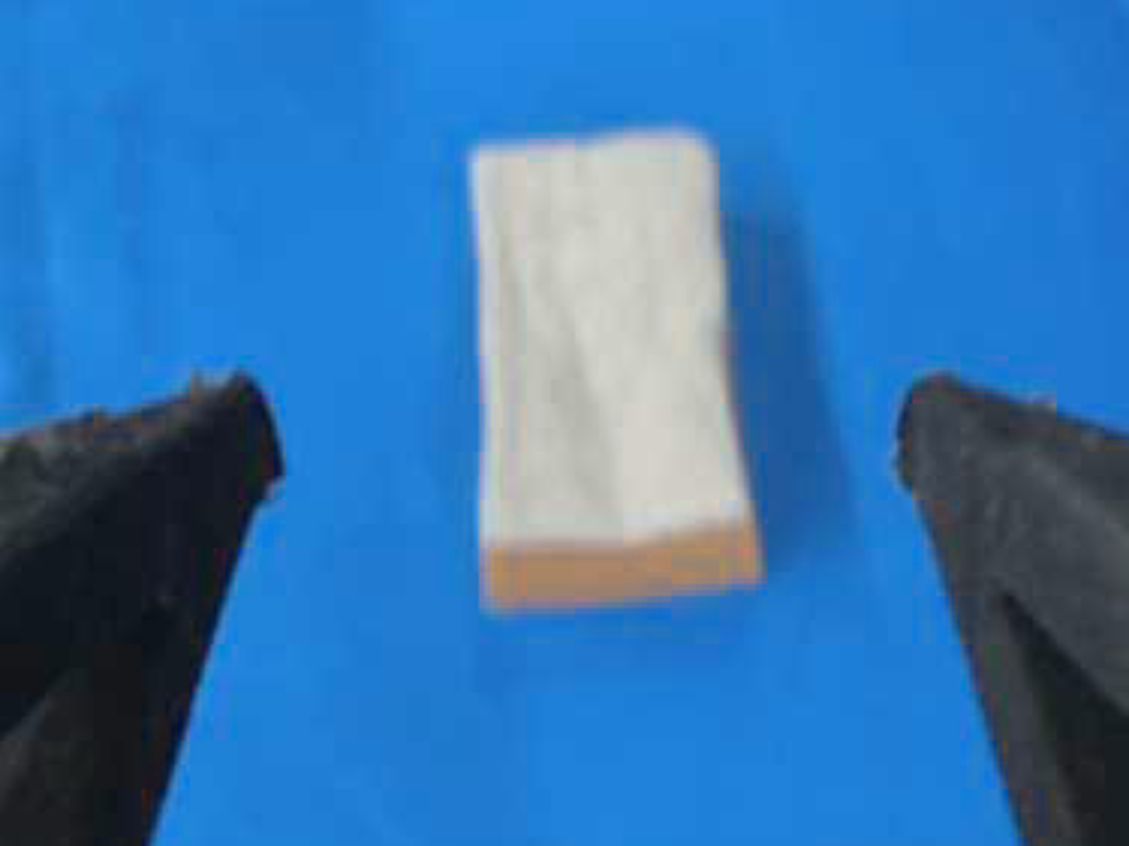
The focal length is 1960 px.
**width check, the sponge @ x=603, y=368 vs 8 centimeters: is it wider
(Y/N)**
N.

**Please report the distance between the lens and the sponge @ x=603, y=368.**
About 16.8 inches.

